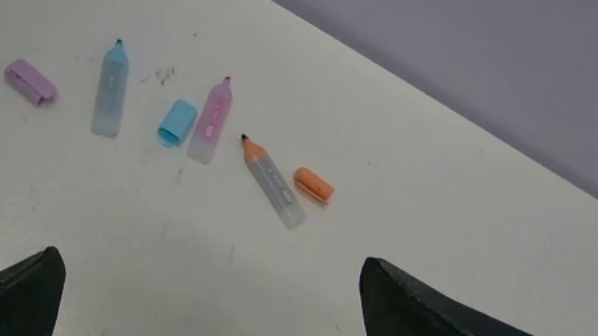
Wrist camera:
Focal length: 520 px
Suppose the camera were aimed squarely at the orange cap at (x=308, y=182). Which way, right or left, should it pan to center the blue cap at (x=176, y=125)? left
If the gripper's lateral error is its position minus the lilac pen cap at (x=25, y=79)'s, with leftward positive in the camera view, is that error positive or negative? negative
To stop the light blue pen at (x=114, y=68) from being pushed sideways into the pink pen at (x=209, y=129), which side of the light blue pen at (x=114, y=68) should a stopper go on, left or right, as the camera sees it? right
A person stands opposite the camera, facing it. Is 'reach right from the orange cap at (x=308, y=182)' the right advice for getting the blue cap at (x=176, y=125)? yes
